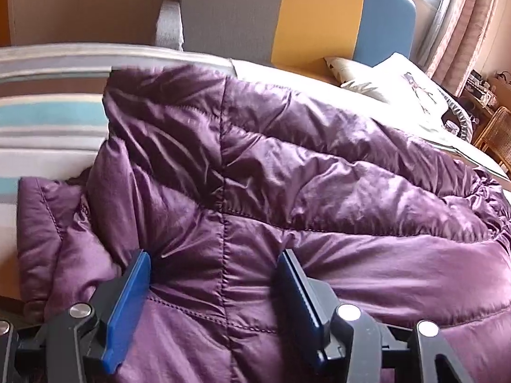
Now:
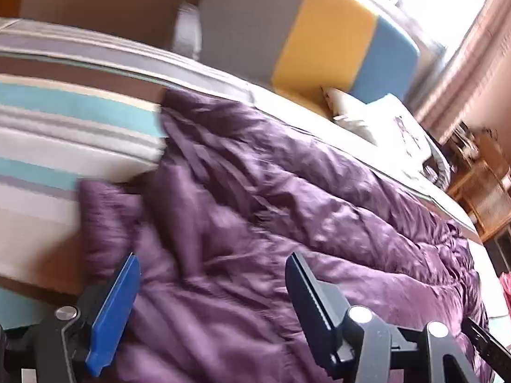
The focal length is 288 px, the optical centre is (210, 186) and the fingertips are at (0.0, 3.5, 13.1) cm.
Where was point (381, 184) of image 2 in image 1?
[385, 131]
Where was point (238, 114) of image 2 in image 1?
[190, 77]
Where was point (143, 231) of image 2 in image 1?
[76, 225]
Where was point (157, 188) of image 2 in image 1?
[97, 176]
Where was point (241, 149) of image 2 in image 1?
[192, 117]
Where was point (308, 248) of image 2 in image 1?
[282, 227]
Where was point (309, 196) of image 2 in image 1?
[282, 158]
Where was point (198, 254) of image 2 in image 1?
[133, 244]
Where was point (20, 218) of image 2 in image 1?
out of view
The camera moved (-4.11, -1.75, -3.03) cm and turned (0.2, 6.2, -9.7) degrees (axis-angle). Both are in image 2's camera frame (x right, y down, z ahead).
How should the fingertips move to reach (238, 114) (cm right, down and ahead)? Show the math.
Match in image 1: (190, 77)
Lens distortion: small
Without the rotation = (190, 77) rotated by (-0.2, -6.2, 9.7) degrees = (177, 73)
Shift in x = 177 - 238 = -61 px
Pixels from centre = 177 - 210 = -33 px
Depth = (focal length × move right - pixels from centre × move ahead) / shift = (288 × (-4.11) - (-33) × (-3.03)) / (-61) = (-1183.68 - 99.99) / (-61) = -1283.67 / (-61) = 21.0 cm
Right of the camera ≈ 2.1 cm
Down from the camera ≈ -5.5 cm
From the fingertips = (right, down, depth) - fingertips = (2.1, -5.5, 21.0) - (0.0, 3.5, 13.1) = (2.1, -9.0, 7.9) cm
Is that point where the fingertips would close? no
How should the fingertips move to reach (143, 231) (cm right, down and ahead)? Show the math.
Match in image 1: (76, 225)
Lens distortion: too large to triangulate
Estimated depth ≈ 14.2 cm
Right of the camera = (x - centre x) × depth / focal length = (143 - 210) × 14.2 / 288 = -3.3 cm
Down from the camera = (y - centre y) × depth / focal length = (231 - 186) × 14.2 / 288 = 2.2 cm
From the fingertips = (right, down, depth) - fingertips = (-3.3, 2.2, 14.2) - (0.0, 3.5, 13.1) = (-3.3, -1.3, 1.1) cm
Is that point where the fingertips would close? maybe
